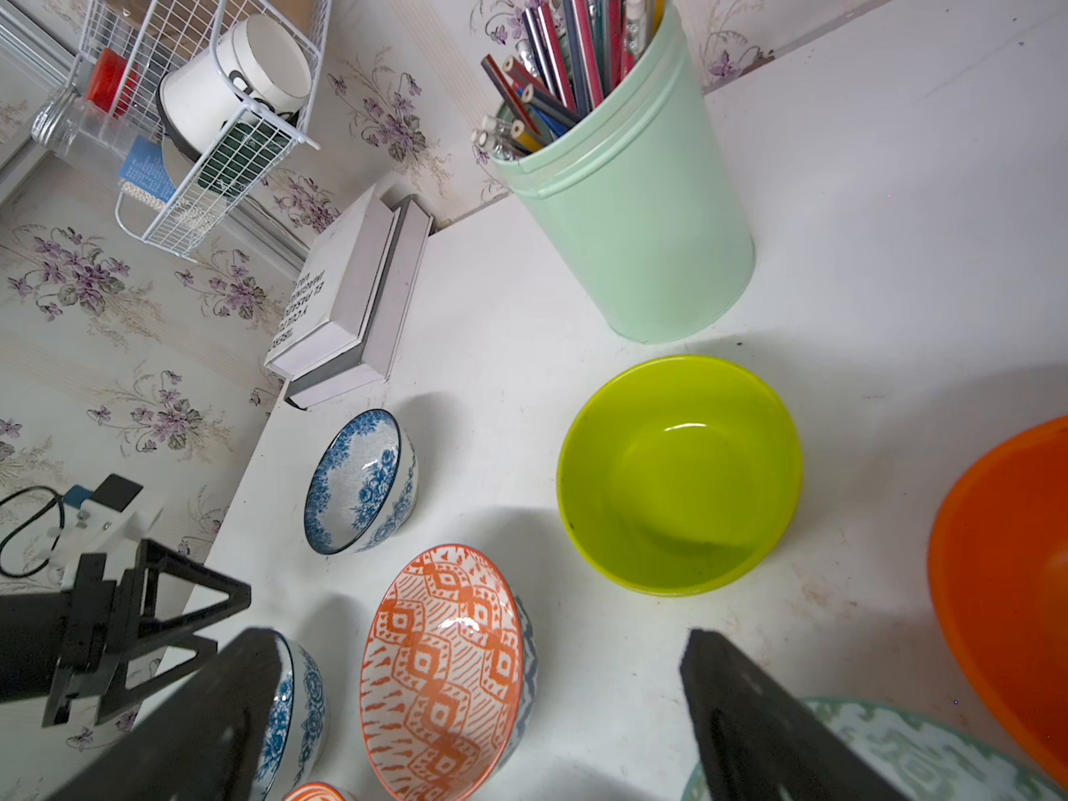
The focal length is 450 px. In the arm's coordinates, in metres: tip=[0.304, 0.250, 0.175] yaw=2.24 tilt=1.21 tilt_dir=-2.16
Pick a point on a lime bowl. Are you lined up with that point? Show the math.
Lime bowl: pixel (678, 471)
Spot straight below the gripper: (710, 711)
Offset right in the picture ≈ 0.016 m, ignoring height (the point only appears left of the landing spot because of the viewpoint)
Offset up in the picture ≈ 0.102 m
Picture right, in the arm's axes = (cos(yaw), sin(yaw)) = (cos(2.24), sin(2.24)) = (-0.620, 0.784)
Picture up, in the arm's axes = (-sin(yaw), cos(yaw)) = (-0.784, -0.620)
Move = offset right × picture right + offset up × picture up = 0.016 × (-0.620, 0.784) + 0.102 × (-0.784, -0.620) = (-0.090, -0.051) m
Target = tip + move = (0.304, 0.250) + (-0.090, -0.051) = (0.214, 0.199) m
Distance to move = √((-0.090)² + (-0.051)²) = 0.103 m
Lined up (within 0.02 m)? 0.103 ≥ 0.02, so no
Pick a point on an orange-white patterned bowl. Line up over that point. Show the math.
Orange-white patterned bowl: pixel (451, 663)
Spot straight below the gripper: (710, 711)
Offset right in the picture ≈ -0.143 m
Offset up in the picture ≈ 0.027 m
Picture right, in the arm's axes = (cos(yaw), sin(yaw)) = (cos(2.24), sin(2.24)) = (-0.620, 0.784)
Picture up, in the arm's axes = (-sin(yaw), cos(yaw)) = (-0.784, -0.620)
Move = offset right × picture right + offset up × picture up = -0.143 × (-0.620, 0.784) + 0.027 × (-0.784, -0.620) = (0.067, -0.129) m
Target = tip + move = (0.304, 0.250) + (0.067, -0.129) = (0.371, 0.121) m
Distance to move = √(0.067² + (-0.129)²) = 0.145 m
Lined up to begin with (within 0.02 m)? 0.145 ≥ 0.02, so no
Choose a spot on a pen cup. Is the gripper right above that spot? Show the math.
Pen cup: pixel (625, 190)
Spot straight below the gripper: (710, 711)
Offset right in the picture ≈ 0.048 m, ignoring height (the point only appears left of the landing spot because of the viewpoint)
Offset up in the picture ≈ 0.193 m
Picture right, in the arm's axes = (cos(yaw), sin(yaw)) = (cos(2.24), sin(2.24)) = (-0.620, 0.784)
Picture up, in the arm's axes = (-sin(yaw), cos(yaw)) = (-0.784, -0.620)
Move = offset right × picture right + offset up × picture up = 0.048 × (-0.620, 0.784) + 0.193 × (-0.784, -0.620) = (-0.181, -0.082) m
Target = tip + move = (0.304, 0.250) + (-0.181, -0.082) = (0.123, 0.168) m
Distance to move = √((-0.181)² + (-0.082)²) = 0.199 m
Lined up (within 0.02 m)? 0.199 ≥ 0.02, so no
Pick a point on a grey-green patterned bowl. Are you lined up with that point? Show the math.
Grey-green patterned bowl: pixel (932, 760)
Spot straight below the gripper: (710, 711)
Offset right in the picture ≈ 0.069 m
Offset up in the picture ≈ -0.016 m
Picture right, in the arm's axes = (cos(yaw), sin(yaw)) = (cos(2.24), sin(2.24)) = (-0.620, 0.784)
Picture up, in the arm's axes = (-sin(yaw), cos(yaw)) = (-0.784, -0.620)
Move = offset right × picture right + offset up × picture up = 0.069 × (-0.620, 0.784) + (-0.016) × (-0.784, -0.620) = (-0.030, 0.064) m
Target = tip + move = (0.304, 0.250) + (-0.030, 0.064) = (0.274, 0.314) m
Distance to move = √((-0.030)² + 0.064²) = 0.071 m
Lined up (within 0.02 m)? 0.071 ≥ 0.02, so no
